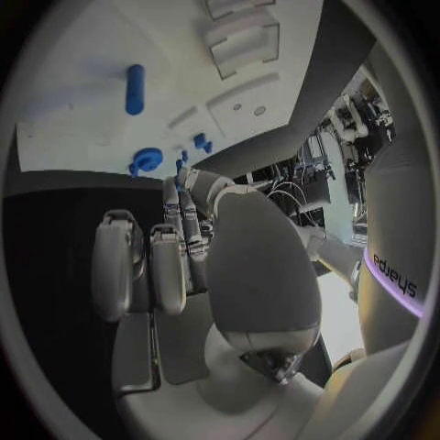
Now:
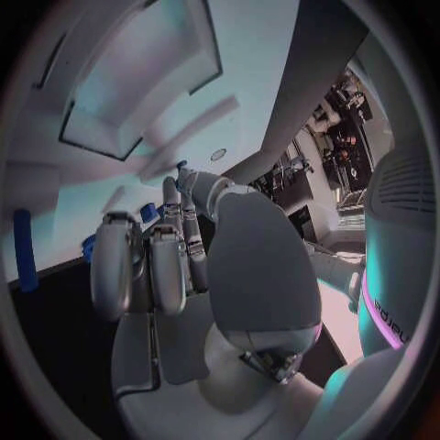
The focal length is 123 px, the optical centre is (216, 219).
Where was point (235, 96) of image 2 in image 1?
[278, 73]
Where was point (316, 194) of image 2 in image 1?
[334, 202]
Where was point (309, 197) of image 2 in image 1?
[326, 200]
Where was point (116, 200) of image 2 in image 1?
[186, 116]
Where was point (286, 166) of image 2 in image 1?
[308, 163]
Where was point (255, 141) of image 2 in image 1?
[285, 113]
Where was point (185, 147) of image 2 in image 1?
[244, 94]
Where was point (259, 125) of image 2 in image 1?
[290, 99]
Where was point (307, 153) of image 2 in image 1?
[331, 156]
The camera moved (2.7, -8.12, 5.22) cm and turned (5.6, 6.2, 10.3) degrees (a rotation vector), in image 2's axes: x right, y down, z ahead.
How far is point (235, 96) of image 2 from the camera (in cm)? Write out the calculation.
Same point in image 1: (278, 73)
Lens distortion: too large to triangulate
Depth by eye: about 8.2 cm
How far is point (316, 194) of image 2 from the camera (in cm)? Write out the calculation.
Same point in image 1: (334, 202)
Lens distortion: too large to triangulate
Depth by eye: about 238.3 cm
